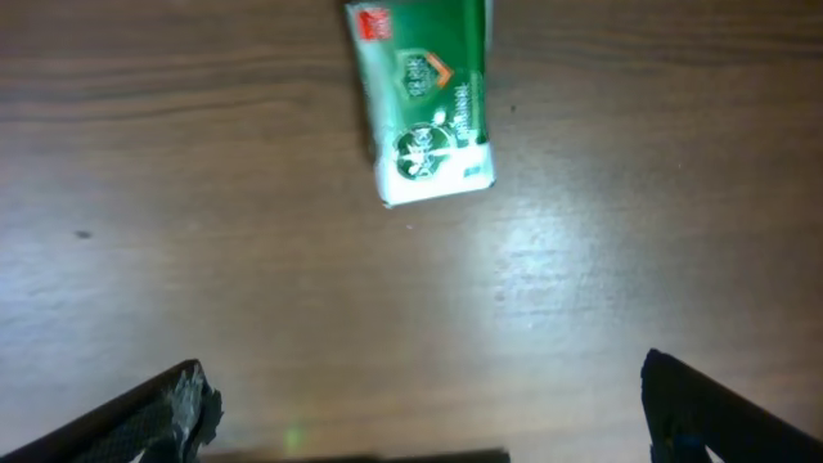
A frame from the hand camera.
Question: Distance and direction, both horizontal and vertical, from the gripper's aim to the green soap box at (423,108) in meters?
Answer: right: 0.006 and up: 0.045

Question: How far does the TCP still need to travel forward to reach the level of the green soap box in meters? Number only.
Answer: 0.108

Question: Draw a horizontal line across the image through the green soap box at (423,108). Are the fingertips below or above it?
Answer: below

